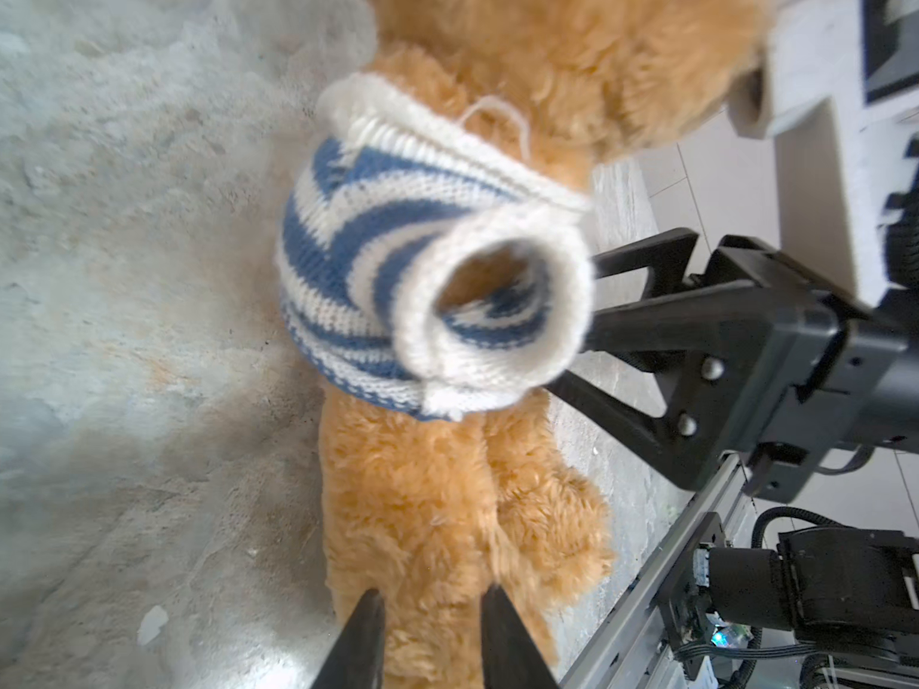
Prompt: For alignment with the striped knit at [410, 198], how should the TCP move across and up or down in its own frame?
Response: left 0 cm, up 8 cm

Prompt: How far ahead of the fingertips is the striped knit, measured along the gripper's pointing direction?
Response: approximately 3 cm

